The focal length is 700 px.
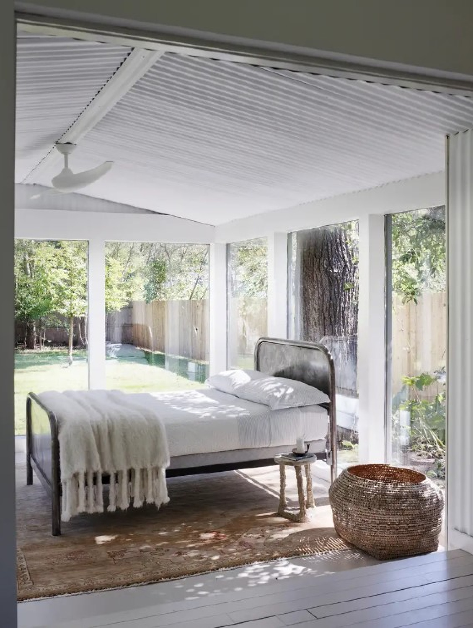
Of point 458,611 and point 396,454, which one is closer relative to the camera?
point 458,611

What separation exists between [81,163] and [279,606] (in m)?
4.66

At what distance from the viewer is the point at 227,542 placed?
168 inches

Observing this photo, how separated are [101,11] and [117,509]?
3591mm

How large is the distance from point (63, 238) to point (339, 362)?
3521mm

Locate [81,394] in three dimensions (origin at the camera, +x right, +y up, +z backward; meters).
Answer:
(-1.23, -0.64, -5.55)

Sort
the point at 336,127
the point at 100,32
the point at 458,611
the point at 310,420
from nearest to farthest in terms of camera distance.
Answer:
1. the point at 100,32
2. the point at 458,611
3. the point at 336,127
4. the point at 310,420

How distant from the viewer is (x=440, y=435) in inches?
191

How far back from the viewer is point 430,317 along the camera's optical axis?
495 cm

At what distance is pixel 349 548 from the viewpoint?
4125 millimetres

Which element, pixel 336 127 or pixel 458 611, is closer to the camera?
pixel 458 611

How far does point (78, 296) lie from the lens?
25.7ft

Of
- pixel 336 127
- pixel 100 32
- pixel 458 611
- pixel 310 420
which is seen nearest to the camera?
pixel 100 32

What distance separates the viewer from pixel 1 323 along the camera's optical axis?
7.32 ft

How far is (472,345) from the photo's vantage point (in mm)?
3584

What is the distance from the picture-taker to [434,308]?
16.1 feet

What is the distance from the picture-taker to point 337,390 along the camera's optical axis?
601 centimetres

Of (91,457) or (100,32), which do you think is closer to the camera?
(100,32)

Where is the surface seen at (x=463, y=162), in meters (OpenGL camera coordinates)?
(1.18, 0.79, -3.63)

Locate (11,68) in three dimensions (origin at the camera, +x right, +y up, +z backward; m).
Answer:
(-0.72, 0.79, -2.23)

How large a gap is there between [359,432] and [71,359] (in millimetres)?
3595

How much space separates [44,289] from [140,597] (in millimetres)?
4841

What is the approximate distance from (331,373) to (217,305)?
329cm
